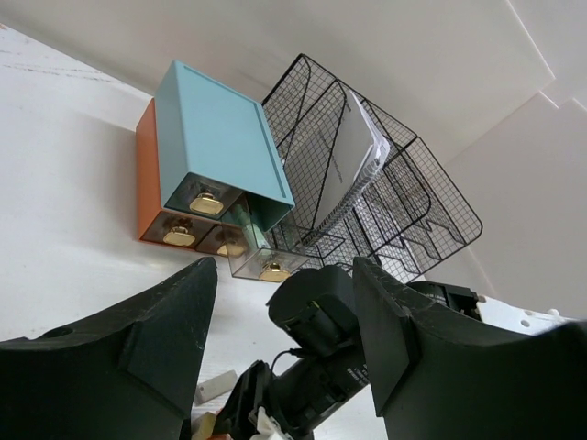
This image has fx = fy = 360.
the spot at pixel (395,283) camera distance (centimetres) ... 10.9
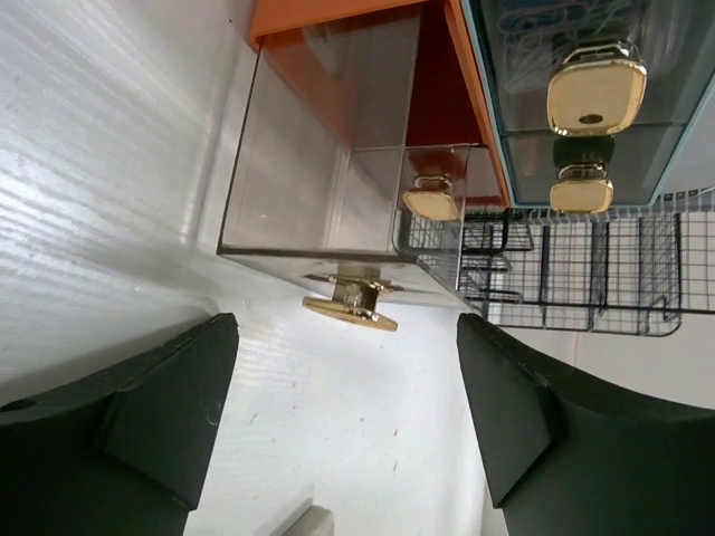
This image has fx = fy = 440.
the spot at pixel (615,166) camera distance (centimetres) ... 20.0
